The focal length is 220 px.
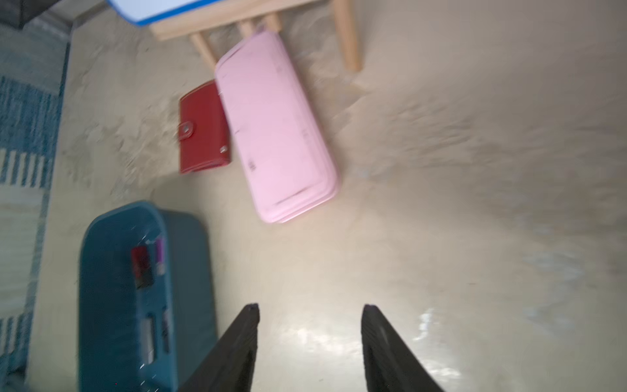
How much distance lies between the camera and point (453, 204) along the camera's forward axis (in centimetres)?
19.0

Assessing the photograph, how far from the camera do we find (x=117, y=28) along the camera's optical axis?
17.63 inches

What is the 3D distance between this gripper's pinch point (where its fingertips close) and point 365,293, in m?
0.132

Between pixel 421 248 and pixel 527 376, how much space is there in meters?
0.106

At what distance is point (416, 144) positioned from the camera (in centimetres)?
20.7

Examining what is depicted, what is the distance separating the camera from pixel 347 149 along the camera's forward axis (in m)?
0.232

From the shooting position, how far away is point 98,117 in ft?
1.442

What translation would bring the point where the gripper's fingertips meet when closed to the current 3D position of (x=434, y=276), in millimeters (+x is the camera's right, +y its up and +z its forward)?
(107, -16, 95)

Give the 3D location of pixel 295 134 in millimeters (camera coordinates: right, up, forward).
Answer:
(-15, 57, 224)

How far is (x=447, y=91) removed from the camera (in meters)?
0.201

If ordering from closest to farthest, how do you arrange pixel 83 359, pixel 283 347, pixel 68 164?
1. pixel 283 347
2. pixel 83 359
3. pixel 68 164

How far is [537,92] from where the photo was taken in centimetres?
17.6

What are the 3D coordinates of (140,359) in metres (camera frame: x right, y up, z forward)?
(-0.238, -0.217, 0.308)

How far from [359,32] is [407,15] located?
48 mm

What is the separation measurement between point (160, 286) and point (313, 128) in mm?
299

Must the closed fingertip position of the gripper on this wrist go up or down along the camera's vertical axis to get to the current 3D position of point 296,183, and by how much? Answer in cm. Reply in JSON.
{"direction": "up", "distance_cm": 6.1}

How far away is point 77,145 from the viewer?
459 millimetres

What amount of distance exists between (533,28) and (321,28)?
19.6 centimetres

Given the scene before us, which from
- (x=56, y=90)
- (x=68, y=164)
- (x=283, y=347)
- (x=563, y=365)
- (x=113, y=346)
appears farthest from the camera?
(x=56, y=90)

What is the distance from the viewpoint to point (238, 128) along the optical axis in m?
0.252

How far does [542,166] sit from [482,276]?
0.092 meters

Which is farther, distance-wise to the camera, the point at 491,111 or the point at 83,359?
the point at 83,359

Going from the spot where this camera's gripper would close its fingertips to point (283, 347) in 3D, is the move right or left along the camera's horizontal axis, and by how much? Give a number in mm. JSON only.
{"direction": "left", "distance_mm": 29}

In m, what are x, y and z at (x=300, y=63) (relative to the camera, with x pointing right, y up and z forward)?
(-0.011, 0.147, 0.264)

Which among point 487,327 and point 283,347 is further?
point 283,347

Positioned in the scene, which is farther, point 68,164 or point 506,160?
point 68,164

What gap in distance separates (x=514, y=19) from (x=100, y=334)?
546mm
